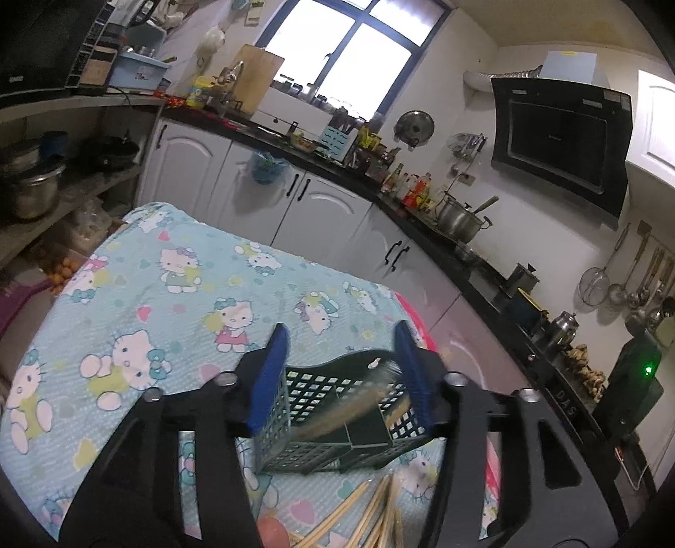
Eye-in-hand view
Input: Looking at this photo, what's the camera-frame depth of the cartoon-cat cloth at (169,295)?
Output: approx. 34.5 centimeters
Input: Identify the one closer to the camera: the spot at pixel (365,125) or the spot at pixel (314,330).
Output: the spot at pixel (314,330)
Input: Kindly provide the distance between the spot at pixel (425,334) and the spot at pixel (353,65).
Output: approx. 187.9 centimeters
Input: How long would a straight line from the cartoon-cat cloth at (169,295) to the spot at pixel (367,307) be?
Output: approx. 44.2 centimeters
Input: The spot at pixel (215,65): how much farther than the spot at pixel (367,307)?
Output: approx. 55.6 centimeters
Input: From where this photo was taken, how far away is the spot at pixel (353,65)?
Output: approx. 149.0 centimeters
